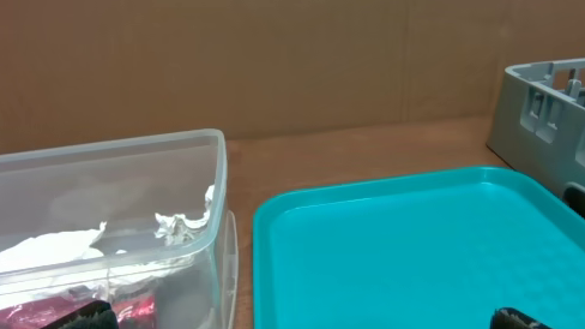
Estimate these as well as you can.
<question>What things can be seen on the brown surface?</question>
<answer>clear bin with crumpled contents, teal tray, grey basket</answer>
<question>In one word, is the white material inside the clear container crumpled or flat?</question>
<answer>crumpled</answer>
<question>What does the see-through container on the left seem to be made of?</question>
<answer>clear plastic</answer>
<question>how far is pixel (156, 288) from pixel (296, 1) in real life
Report lengths in centimeters. Digits only.</question>
<answer>43.0</answer>
